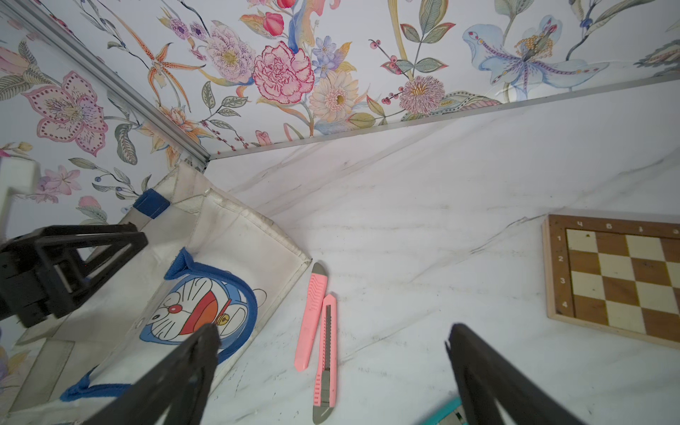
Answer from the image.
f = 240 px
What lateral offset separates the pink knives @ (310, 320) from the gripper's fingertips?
38 millimetres to the left

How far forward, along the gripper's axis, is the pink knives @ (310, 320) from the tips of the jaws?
212 millimetres

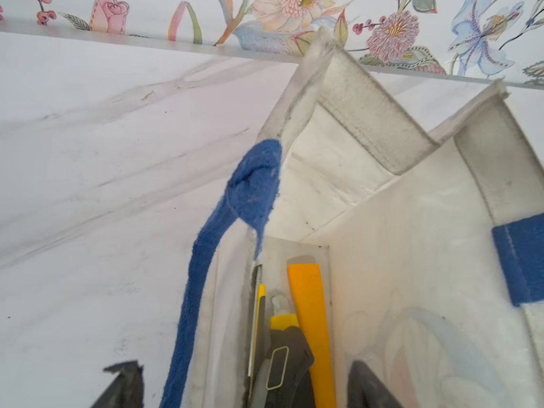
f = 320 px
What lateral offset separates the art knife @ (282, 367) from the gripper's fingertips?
28 millimetres to the right

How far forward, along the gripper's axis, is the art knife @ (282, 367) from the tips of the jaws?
112 millimetres

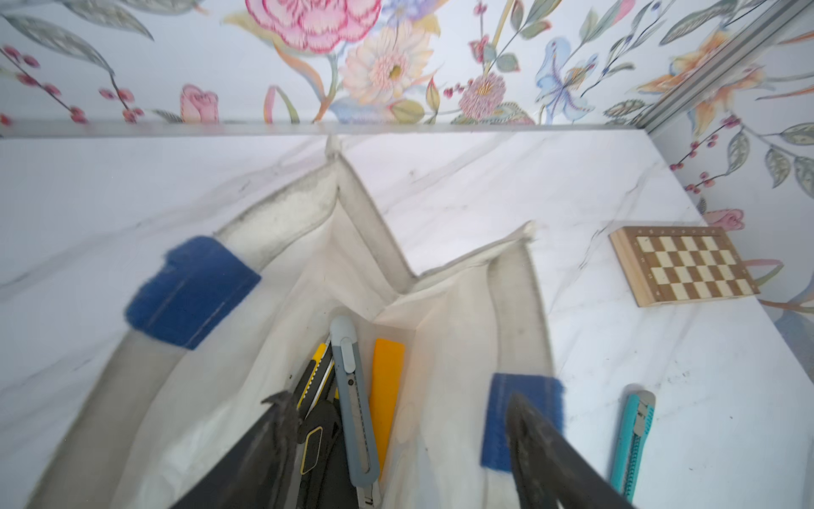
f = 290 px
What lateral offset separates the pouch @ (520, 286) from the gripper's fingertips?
60 millimetres to the right

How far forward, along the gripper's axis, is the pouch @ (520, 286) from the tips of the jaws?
61 millimetres

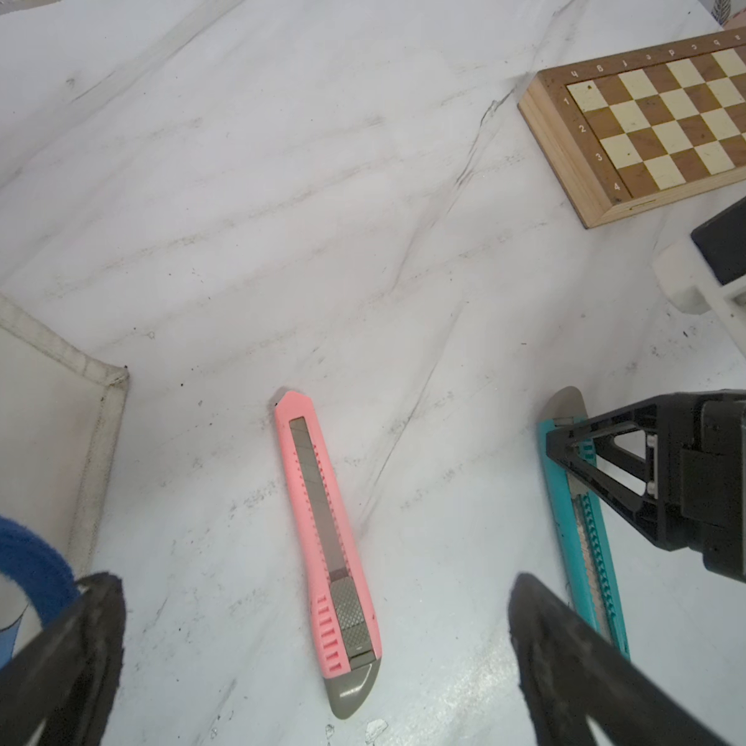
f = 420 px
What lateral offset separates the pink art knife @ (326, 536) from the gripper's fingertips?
4 millimetres to the right

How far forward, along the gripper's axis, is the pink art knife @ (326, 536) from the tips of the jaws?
106 millimetres

